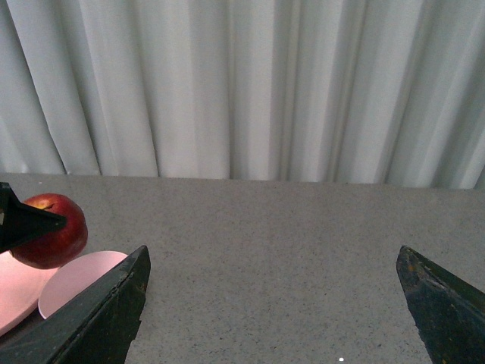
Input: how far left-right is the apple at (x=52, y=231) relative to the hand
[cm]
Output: For the apple at (x=52, y=231): 18.3 cm to the left.
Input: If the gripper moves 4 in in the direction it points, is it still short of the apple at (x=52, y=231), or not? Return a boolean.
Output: true
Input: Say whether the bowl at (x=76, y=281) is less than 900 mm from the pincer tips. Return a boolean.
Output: true
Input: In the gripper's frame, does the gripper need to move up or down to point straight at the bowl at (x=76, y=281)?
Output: In the gripper's own frame, the vertical direction toward the bowl at (x=76, y=281) is down.
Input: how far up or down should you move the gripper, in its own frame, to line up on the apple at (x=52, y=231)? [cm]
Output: In the gripper's own frame, the vertical correction needed to align with the apple at (x=52, y=231) is 10.5 cm down.
